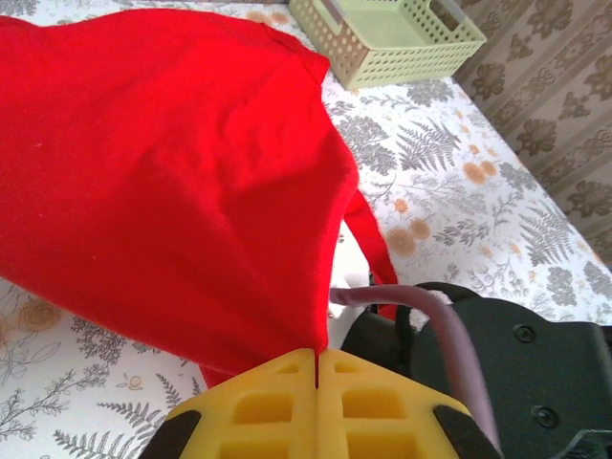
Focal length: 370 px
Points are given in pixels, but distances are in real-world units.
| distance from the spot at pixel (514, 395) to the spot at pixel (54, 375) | 30.0 cm |
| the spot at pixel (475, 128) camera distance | 64.4 cm |
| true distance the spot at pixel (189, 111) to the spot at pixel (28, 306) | 23.6 cm |
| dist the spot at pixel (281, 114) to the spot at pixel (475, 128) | 37.9 cm |
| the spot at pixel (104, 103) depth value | 36.8 cm |
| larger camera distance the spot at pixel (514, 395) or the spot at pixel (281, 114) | the spot at pixel (281, 114) |
